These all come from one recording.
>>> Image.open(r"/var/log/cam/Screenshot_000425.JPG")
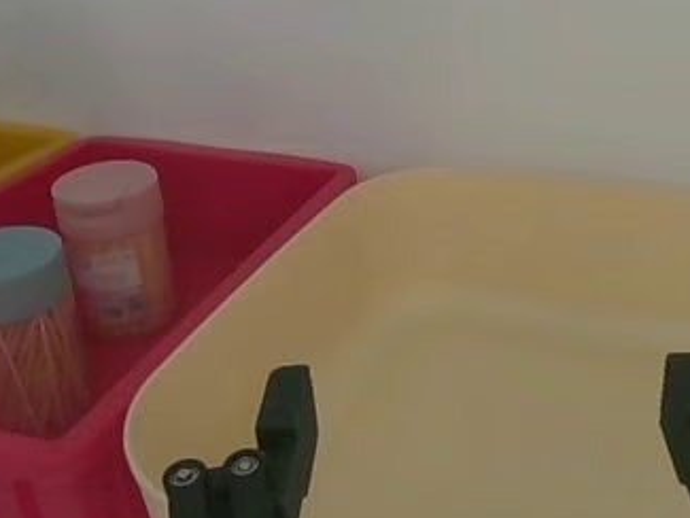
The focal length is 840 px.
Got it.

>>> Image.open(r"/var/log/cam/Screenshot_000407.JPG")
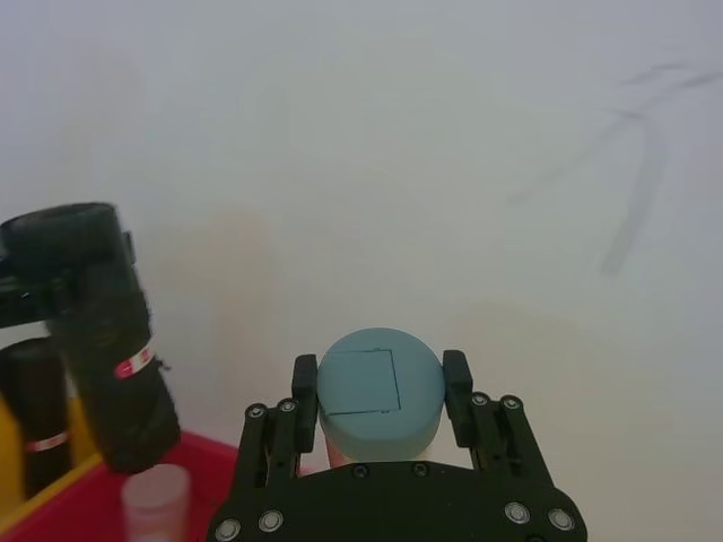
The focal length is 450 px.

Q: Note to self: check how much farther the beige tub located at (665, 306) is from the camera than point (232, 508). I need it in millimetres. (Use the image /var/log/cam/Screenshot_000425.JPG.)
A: 258
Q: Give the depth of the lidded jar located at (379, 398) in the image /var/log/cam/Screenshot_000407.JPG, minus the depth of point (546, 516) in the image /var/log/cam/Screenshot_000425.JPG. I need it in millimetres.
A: -166
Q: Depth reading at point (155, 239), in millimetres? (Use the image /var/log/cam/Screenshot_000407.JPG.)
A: 427
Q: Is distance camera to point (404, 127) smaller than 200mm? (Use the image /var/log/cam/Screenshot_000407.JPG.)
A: no
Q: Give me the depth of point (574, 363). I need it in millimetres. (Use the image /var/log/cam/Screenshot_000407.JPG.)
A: 340
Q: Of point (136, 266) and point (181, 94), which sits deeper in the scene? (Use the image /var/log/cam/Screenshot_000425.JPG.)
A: point (181, 94)
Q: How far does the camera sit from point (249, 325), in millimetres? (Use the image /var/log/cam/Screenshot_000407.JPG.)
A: 416
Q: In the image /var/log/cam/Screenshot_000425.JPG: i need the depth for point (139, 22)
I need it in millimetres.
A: 479
